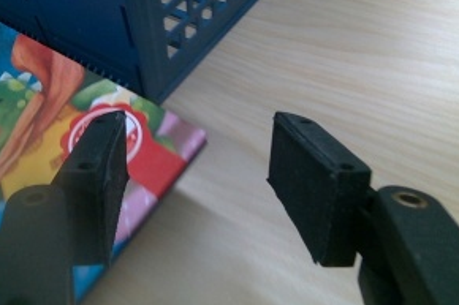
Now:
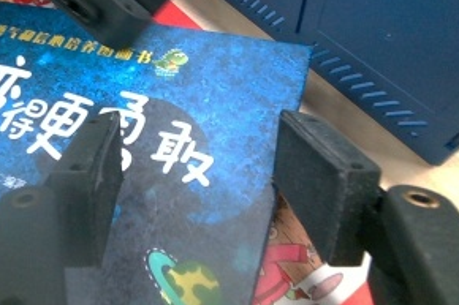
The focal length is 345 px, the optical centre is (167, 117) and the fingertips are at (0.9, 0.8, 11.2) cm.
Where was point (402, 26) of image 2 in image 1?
[81, 22]
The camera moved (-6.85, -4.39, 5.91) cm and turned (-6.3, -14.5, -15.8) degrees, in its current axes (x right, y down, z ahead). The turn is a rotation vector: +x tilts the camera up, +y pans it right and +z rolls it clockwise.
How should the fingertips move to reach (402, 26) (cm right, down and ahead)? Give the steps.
In image 1: (81, 22)
Lens distortion: small
With the camera's turn undone = (81, 22) rotated by (6.3, 14.5, 15.8) degrees = (202, -26)
Disparity in x = 202 - 402 = -200 px
Pixels from centre = 202 - 167 = 35 px
Depth = (focal length * move right - pixels from centre * move ahead) / disparity = (345 * (-6.85) - 35 * 5.91) / (-200) = (-2363.25 - 206.85) / (-200) = -2570.1 / (-200) = 12.9 cm
Right of the camera = (x - centre x) * depth / focal length = (402 - 167) * 12.9 / 345 = 8.8 cm
Down from the camera = (y - centre y) * depth / focal length = (26 - 117) * 12.9 / 345 = -3.4 cm
Offset = (right, down, depth) - fingertips = (8.8, -3.4, 12.9) - (0.9, 0.8, 11.2) = (7.9, -4.2, 1.7) cm
Between the fingers? no
